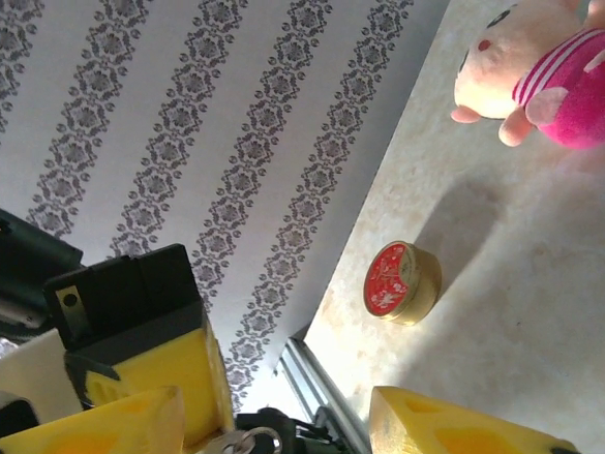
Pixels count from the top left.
Operator: If this photo were flipped horizontally, would the plush toy appear on the left or right side of the gripper? Return JSON.
Robot: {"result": "left"}
Operator: To centre the plush toy in a zoomed-in view, which direction should the image itself be dragged, right or left? Return JSON.
Robot: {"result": "left"}
